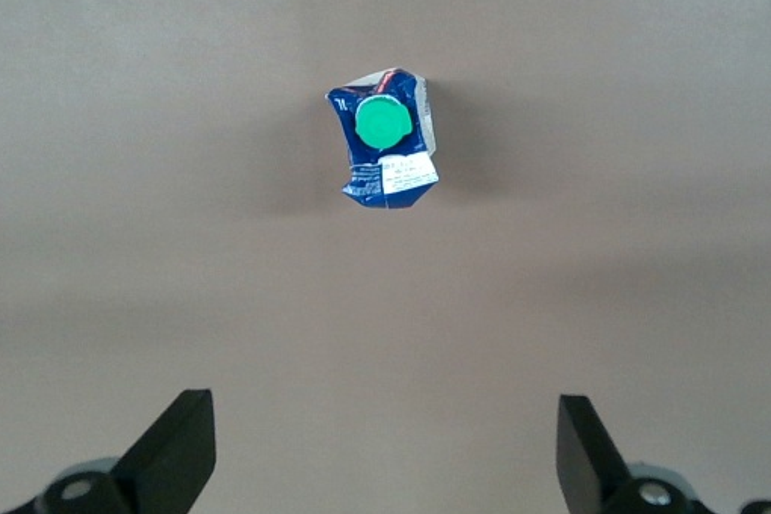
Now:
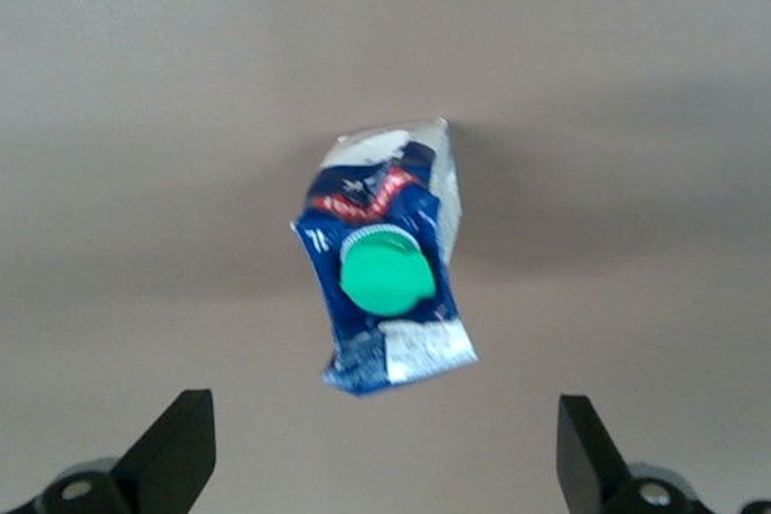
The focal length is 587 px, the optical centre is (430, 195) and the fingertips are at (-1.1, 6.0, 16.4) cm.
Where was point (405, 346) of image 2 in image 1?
[394, 172]
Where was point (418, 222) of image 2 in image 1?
[403, 94]
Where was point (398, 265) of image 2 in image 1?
[391, 114]
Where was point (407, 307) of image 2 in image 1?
[396, 142]
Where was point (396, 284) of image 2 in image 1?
[389, 127]
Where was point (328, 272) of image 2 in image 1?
[348, 124]
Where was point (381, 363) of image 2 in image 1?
[379, 183]
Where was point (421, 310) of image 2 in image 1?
[404, 145]
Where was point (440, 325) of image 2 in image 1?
[416, 155]
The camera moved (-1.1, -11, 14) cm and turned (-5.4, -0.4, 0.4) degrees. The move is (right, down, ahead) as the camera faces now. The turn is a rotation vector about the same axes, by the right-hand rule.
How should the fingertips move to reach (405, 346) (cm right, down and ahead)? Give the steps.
Same point in image 1: (394, 172)
Lens distortion: small
Corrected for the turn = (394, 172) rotated by (5.4, 0.4, -0.4) degrees = (397, 116)
Shift in y = 116 - 346 = -230 px
Pixels from centre = 116 - 195 = -79 px
Depth = (focal length · move down - pixels from centre · move ahead) / shift = (587 · (-11) - (-79) · 14) / (-230) = (-6457 - (-1106)) / (-230) = -5351 / (-230) = 23.3 cm
Right of the camera = (x - centre x) · depth / focal length = (405 - 430) · 23.3 / 587 = -1.0 cm
Down from the camera = (y - centre y) · depth / focal length = (346 - 195) · 23.3 / 587 = 6.0 cm
From the fingertips = (right, down, depth) - fingertips = (-1.0, 6.0, 23.3) - (-1.1, 6.0, 16.4) = (0.1, 0.0, 6.9) cm
Between the fingers? no
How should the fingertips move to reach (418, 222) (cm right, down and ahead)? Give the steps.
Same point in image 1: (403, 94)
Lens distortion: small
Corrected for the turn = (403, 94) rotated by (5.4, 0.4, -0.4) degrees = (406, 36)
Shift in y = 36 - 222 = -186 px
Pixels from centre = 36 - 195 = -159 px
Depth = (focal length · move down - pixels from centre · move ahead) / shift = (587 · (-11) - (-159) · 14) / (-186) = (-6457 - (-2226)) / (-186) = -4231 / (-186) = 22.7 cm
Right of the camera = (x - centre x) · depth / focal length = (418 - 430) · 22.7 / 587 = -0.5 cm
Down from the camera = (y - centre y) · depth / focal length = (222 - 195) · 22.7 / 587 = 1.0 cm
From the fingertips = (right, down, depth) - fingertips = (-0.5, 1.0, 22.7) - (-1.1, 6.0, 16.4) = (0.6, -5.0, 6.3) cm
Between the fingers? no
